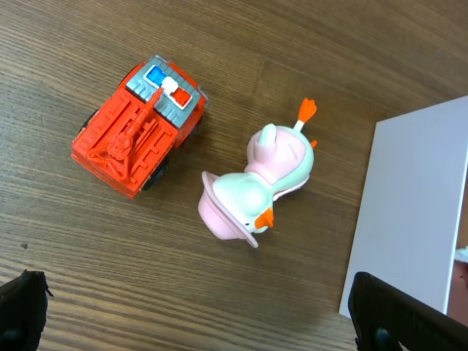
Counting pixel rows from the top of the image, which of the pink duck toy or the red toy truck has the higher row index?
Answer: The pink duck toy
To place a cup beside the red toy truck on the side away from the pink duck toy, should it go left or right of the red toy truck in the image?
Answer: Left
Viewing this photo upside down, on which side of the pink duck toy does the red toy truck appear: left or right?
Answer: Right
